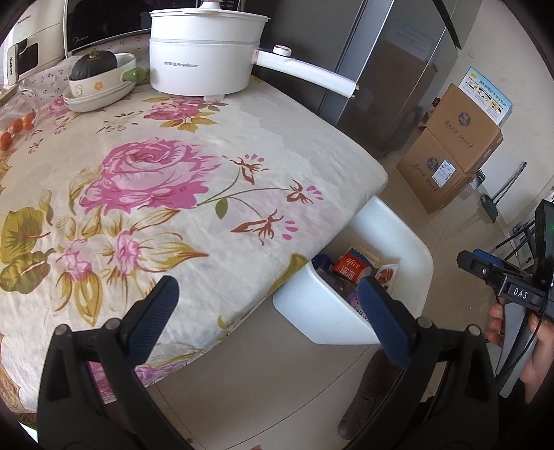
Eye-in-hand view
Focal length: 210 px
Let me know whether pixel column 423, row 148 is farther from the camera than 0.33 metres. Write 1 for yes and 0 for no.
1
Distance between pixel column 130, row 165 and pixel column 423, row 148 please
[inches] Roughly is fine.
About 46 inches
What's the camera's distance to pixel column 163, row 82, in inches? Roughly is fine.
About 12 inches
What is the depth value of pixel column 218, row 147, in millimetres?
About 270 millimetres
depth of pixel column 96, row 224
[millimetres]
About 168 millimetres
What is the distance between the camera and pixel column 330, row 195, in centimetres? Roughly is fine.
About 27 centimetres
